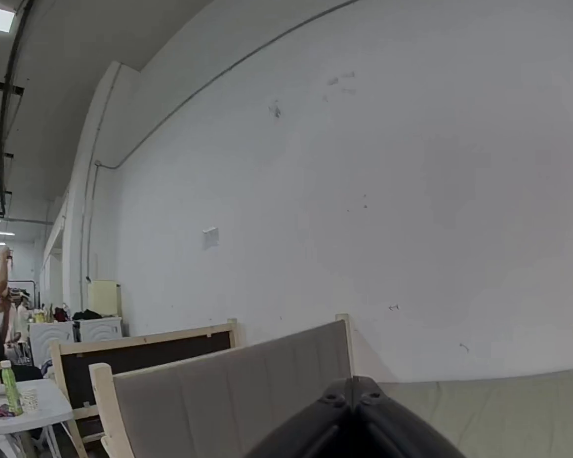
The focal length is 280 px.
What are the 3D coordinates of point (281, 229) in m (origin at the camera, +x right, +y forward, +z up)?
(-0.034, 1.771, -0.001)

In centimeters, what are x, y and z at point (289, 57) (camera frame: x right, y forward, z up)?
(-3.9, 201.7, 137.1)

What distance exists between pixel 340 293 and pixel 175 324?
1775 millimetres

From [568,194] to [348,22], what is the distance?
185.8cm

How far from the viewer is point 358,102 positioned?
157.0cm

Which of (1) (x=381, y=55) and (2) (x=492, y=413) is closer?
(2) (x=492, y=413)

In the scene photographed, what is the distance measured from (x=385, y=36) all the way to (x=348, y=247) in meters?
1.43

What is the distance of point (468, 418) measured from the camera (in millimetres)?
639

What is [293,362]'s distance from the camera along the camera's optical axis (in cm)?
97.4

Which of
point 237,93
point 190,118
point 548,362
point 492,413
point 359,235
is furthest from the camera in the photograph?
point 190,118

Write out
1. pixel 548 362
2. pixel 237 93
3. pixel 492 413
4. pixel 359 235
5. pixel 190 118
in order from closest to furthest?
pixel 492 413 < pixel 548 362 < pixel 359 235 < pixel 237 93 < pixel 190 118

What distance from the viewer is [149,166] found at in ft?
10.55

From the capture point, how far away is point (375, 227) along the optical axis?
54.69 inches

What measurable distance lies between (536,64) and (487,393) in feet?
5.57

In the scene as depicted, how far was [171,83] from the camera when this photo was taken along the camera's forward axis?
3.31 metres

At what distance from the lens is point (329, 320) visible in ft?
4.84

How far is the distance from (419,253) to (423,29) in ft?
4.75

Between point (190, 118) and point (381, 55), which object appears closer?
point (381, 55)

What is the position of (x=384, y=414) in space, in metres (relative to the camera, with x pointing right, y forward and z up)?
(0.028, 0.069, -0.056)

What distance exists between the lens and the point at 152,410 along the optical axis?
21.27 inches

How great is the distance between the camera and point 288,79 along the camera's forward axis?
1972mm

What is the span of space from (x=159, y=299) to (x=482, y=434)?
2854mm

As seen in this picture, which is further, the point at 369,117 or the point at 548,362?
the point at 369,117
